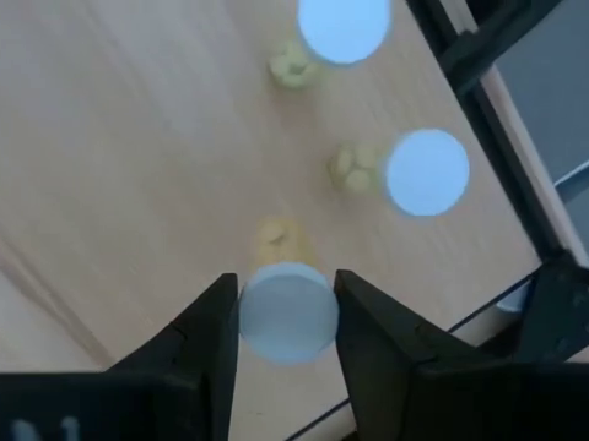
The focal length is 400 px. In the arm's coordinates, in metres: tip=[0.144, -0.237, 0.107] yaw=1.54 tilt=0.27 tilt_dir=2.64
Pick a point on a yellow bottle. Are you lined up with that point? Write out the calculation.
Yellow bottle: pixel (288, 312)
Where the gripper would land: (278, 290)
Offset right in the image ≈ -0.001 m
Offset up in the image ≈ -0.002 m
Image right, in the arm's axes = (cos(yaw), sin(yaw)) = (cos(1.54), sin(1.54)) = (0.031, 1.000)
Image up, in the arm's axes = (-sin(yaw), cos(yaw)) = (-1.000, 0.031)
Move = offset right × image right + offset up × image up = -0.001 × (0.031, 1.000) + (-0.002) × (-1.000, 0.031) = (0.002, -0.001) m
Goal = tip + move = (0.144, -0.237) + (0.002, -0.001) = (0.146, -0.238) m
Distance to move = √(0.002² + (-0.001)²) = 0.002 m
Lined up (within 0.02 m)? 0.002 < 0.02, so yes
